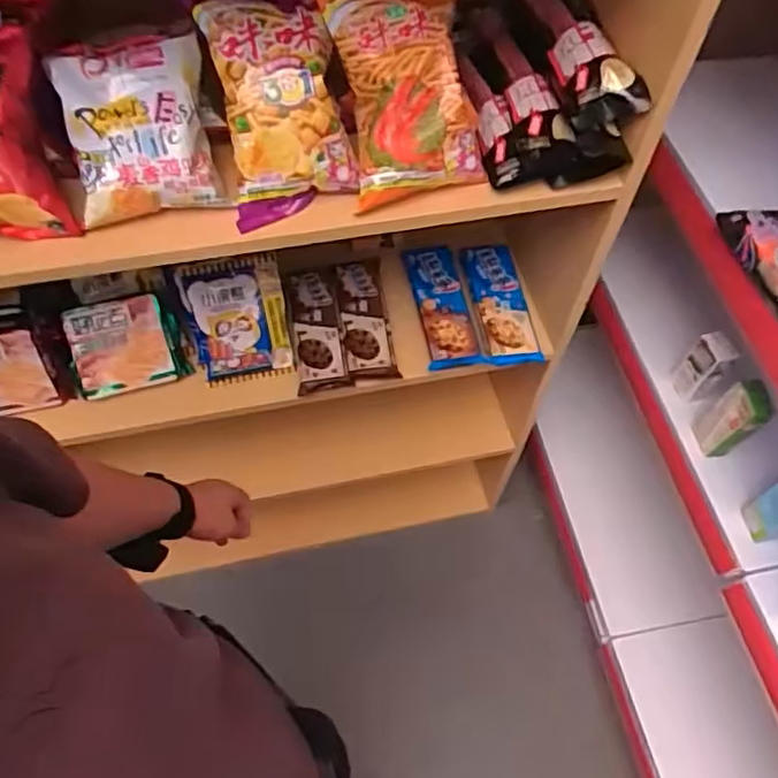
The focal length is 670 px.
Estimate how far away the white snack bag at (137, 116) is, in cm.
62.9
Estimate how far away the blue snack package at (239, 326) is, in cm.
92.9
